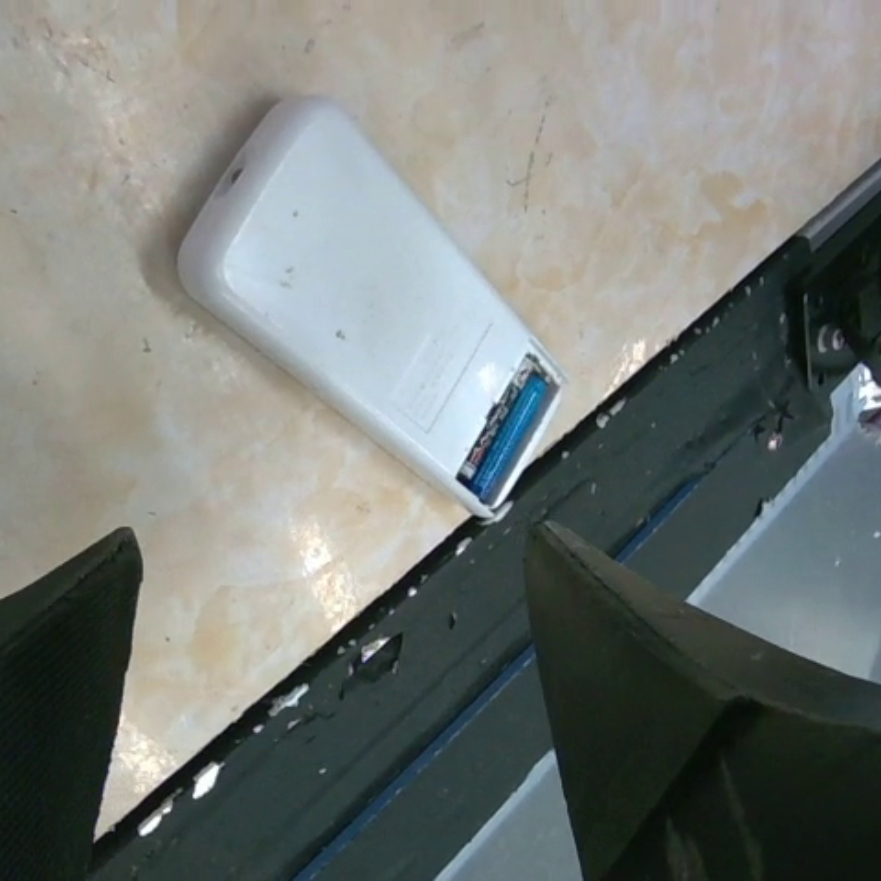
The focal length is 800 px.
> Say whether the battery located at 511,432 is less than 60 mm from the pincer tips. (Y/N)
N
